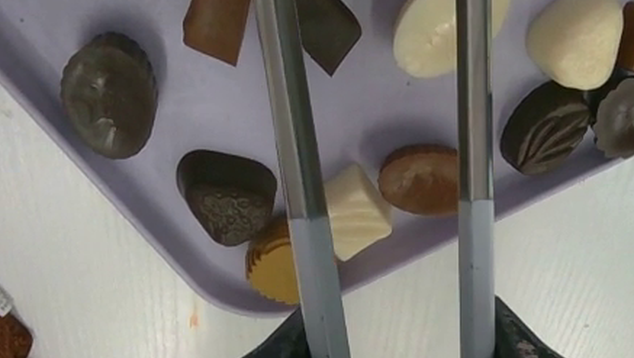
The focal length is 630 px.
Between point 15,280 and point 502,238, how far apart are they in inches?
7.28

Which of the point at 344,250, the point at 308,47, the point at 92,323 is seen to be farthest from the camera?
the point at 92,323

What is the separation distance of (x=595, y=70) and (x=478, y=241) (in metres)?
0.124

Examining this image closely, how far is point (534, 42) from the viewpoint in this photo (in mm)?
199

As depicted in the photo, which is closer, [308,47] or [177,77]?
[308,47]

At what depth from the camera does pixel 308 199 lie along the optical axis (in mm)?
103

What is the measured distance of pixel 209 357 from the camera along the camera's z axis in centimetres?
27.1

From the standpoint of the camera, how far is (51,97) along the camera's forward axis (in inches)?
7.75

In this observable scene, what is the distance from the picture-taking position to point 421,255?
0.234m

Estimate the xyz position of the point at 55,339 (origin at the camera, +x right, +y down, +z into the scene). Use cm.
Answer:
(-10.0, 6.3, 25.8)

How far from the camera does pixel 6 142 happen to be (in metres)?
0.213

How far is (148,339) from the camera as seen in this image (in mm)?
263

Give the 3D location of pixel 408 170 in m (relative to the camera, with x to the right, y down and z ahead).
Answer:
(0.031, -0.003, 0.209)

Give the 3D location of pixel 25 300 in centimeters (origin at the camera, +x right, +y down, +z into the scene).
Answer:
(-10.6, 4.5, 24.6)

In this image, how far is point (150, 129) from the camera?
194 millimetres

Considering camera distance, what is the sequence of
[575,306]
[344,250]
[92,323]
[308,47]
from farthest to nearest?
[575,306] → [92,323] → [344,250] → [308,47]

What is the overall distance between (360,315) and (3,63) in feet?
0.519

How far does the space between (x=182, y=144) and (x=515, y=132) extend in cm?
11.3

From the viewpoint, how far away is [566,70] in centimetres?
19.5

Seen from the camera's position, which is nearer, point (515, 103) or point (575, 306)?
point (515, 103)

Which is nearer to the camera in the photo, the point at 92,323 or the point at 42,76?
the point at 42,76

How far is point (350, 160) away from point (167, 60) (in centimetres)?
6.7

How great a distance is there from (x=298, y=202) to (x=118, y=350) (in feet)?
0.621
